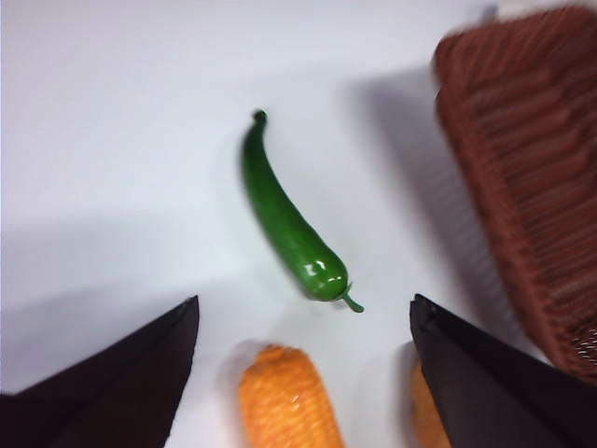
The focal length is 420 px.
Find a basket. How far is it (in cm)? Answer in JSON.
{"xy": [532, 178], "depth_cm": 37.1}
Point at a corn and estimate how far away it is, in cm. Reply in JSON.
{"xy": [284, 402], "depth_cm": 21.7}
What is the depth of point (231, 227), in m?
0.31
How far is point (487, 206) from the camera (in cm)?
28.8
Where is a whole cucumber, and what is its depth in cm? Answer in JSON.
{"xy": [291, 225], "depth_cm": 29.3}
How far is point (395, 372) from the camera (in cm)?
31.3
